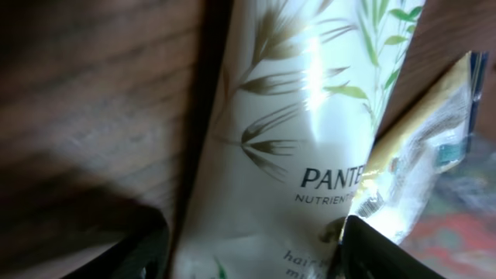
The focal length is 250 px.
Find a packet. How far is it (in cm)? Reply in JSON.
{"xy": [315, 50], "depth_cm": 6.3}
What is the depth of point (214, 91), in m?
0.08
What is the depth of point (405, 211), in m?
0.25
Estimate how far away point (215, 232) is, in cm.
8.7
